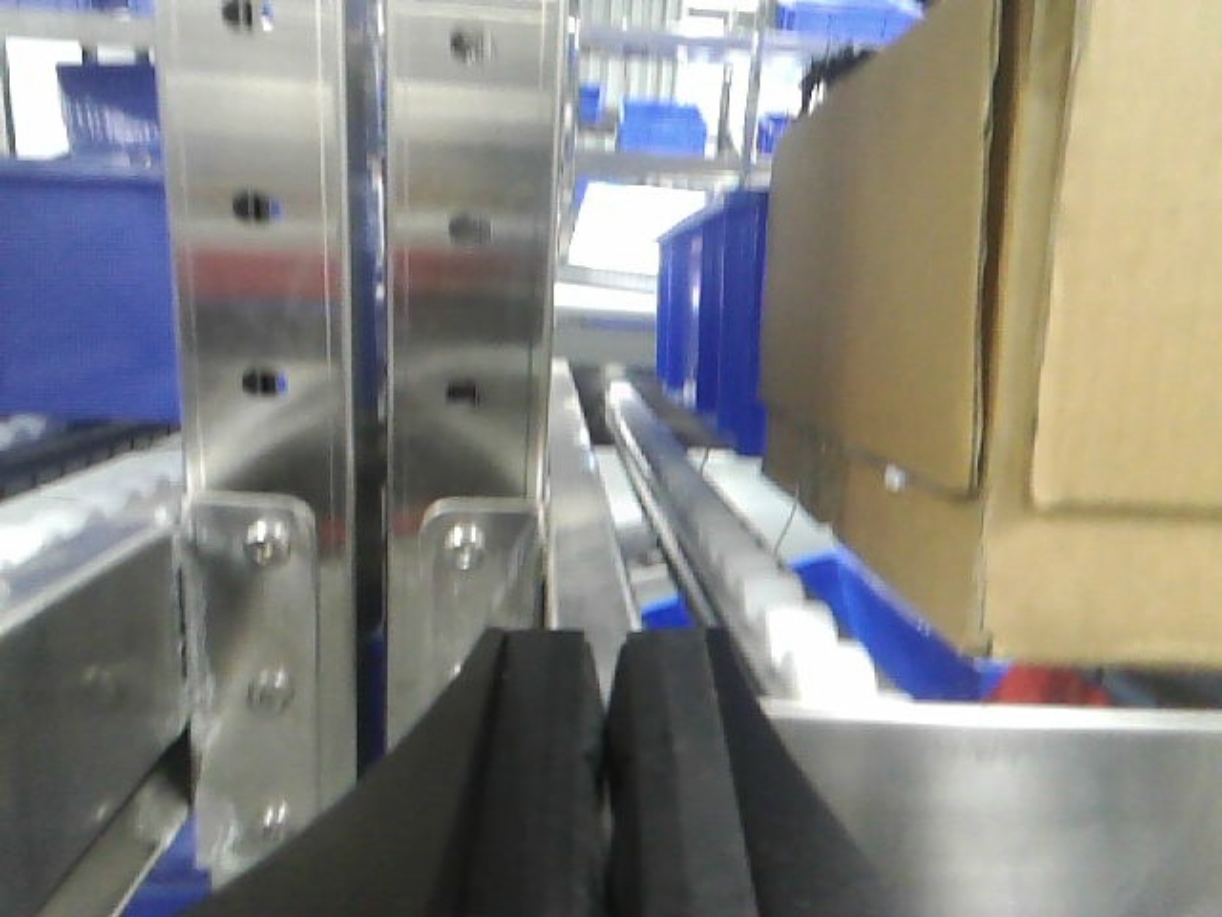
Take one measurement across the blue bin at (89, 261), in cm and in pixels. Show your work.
Real size: about 19.5 cm
Opposite edges: (89, 167), (89, 419)
Apparent size = 419 - 167 = 252 px
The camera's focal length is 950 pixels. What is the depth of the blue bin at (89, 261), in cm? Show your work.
Depth = focal length * real size / apparent size = 950 * 19.5 / 252 = 73.5 cm
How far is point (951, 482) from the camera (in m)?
0.298
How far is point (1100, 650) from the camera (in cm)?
28.4
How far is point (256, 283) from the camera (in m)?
0.268
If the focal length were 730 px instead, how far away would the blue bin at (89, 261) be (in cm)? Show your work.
Depth = focal length * real size / apparent size = 730 * 19.5 / 252 = 56.5 cm
